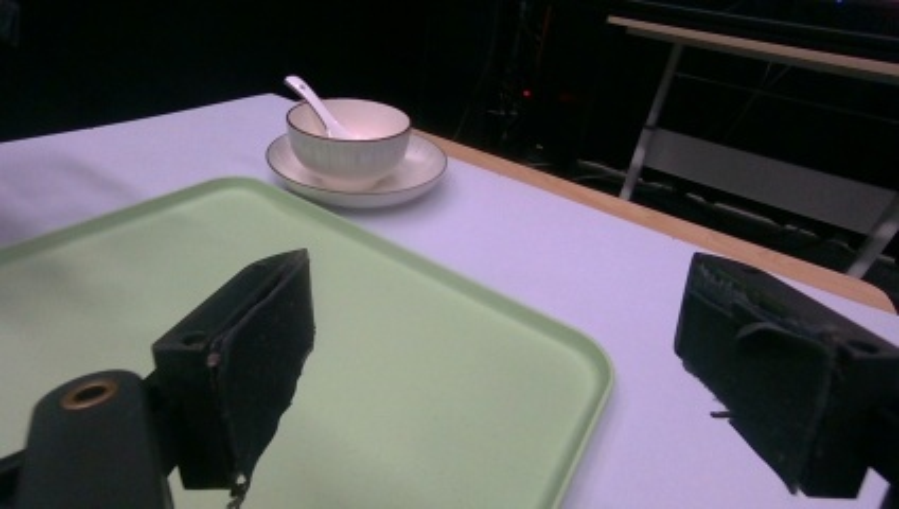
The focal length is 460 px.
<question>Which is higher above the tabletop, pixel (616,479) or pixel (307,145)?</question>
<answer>pixel (307,145)</answer>
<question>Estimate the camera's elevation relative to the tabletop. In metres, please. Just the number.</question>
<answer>0.208</answer>
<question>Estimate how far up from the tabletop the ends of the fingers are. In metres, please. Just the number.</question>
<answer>0.143</answer>
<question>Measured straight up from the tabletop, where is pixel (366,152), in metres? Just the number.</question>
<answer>0.059</answer>
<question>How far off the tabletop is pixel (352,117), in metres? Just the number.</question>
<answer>0.059</answer>
